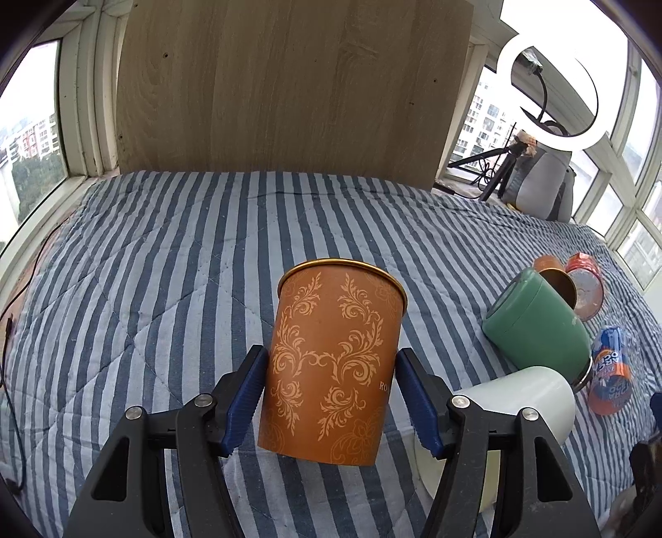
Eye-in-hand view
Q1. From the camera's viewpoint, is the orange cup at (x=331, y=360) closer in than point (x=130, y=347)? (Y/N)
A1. Y

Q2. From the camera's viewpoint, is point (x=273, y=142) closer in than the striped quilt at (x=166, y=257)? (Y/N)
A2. N

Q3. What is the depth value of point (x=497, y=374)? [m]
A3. 0.177 metres

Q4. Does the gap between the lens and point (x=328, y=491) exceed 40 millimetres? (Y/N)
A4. Y

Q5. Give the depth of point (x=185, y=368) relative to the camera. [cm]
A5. 13.6 centimetres

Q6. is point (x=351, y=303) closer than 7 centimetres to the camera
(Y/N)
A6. N

